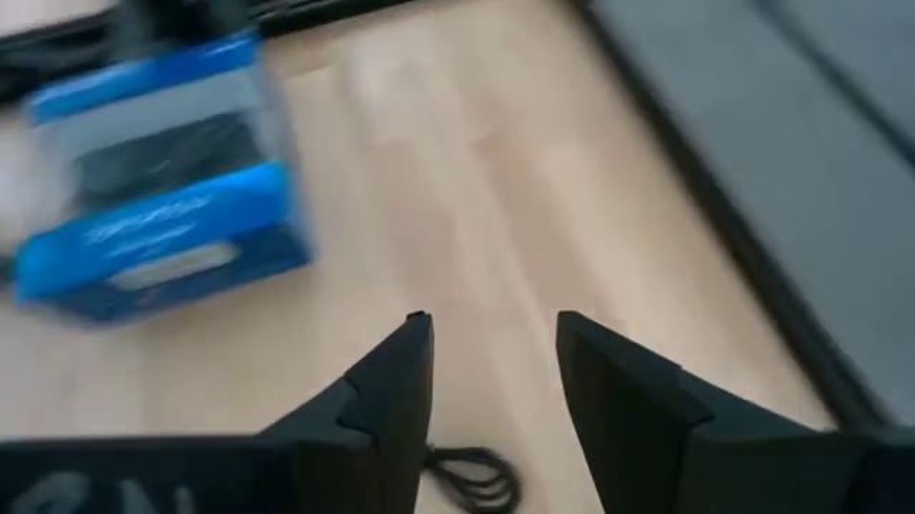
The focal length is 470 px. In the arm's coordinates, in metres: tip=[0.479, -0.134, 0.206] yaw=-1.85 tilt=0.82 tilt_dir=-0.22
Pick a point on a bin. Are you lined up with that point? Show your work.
Bin: pixel (179, 207)
Spot straight below the gripper: (495, 431)
Gap right in the image: about -0.201 m
Gap up in the image: about 0.130 m
Image right, in the arm's axes = (cos(yaw), sin(yaw)) = (cos(-1.85), sin(-1.85)) = (-0.276, -0.961)
Image up, in the arm's axes = (-sin(yaw), cos(yaw)) = (0.961, -0.276)
Move = gap right * image right + gap up * image up = -0.201 * (-0.276, -0.961) + 0.130 * (0.961, -0.276) = (0.180, 0.157) m
New position = tip + move = (0.479, -0.134) + (0.180, 0.157) = (0.659, 0.023) m
Distance to move = sqrt(0.180^2 + 0.157^2) = 0.239 m
Lined up (within 0.02 m)? 0.239 >= 0.02, so no
